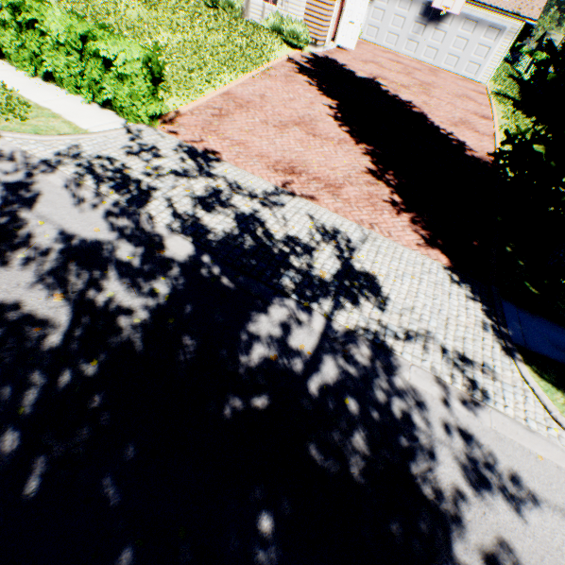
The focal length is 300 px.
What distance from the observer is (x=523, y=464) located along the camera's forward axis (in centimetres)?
415

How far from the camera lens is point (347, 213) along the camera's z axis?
7844 millimetres

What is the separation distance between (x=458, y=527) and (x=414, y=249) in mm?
5502

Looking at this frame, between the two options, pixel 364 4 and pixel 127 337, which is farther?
pixel 364 4

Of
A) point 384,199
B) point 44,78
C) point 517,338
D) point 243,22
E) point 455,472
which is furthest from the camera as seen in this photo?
point 243,22

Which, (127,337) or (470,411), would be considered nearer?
(127,337)

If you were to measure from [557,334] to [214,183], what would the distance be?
825 cm

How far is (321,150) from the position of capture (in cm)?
960

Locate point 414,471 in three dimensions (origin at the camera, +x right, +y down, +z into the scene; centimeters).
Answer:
(170, 243, 378)

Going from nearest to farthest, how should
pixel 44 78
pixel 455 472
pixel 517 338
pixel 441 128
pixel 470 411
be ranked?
pixel 455 472
pixel 470 411
pixel 517 338
pixel 44 78
pixel 441 128

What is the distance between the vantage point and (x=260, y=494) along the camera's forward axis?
10.8 feet

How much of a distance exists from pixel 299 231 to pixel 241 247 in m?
1.47

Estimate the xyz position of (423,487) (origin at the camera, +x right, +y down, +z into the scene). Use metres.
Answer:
(1.77, 2.56, 3.68)

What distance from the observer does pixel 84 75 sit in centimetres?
879

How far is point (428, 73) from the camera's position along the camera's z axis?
750 inches

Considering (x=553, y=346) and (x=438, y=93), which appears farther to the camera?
(x=438, y=93)

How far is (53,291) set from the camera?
449cm

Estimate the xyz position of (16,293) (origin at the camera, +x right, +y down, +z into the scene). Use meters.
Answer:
(-3.74, 0.16, 4.35)

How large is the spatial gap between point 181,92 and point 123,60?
3513 mm

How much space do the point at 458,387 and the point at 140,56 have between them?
9.81 meters

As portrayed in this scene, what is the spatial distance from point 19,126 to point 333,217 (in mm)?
7548

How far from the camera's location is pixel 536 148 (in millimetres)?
5551

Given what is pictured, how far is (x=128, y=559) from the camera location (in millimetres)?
2752
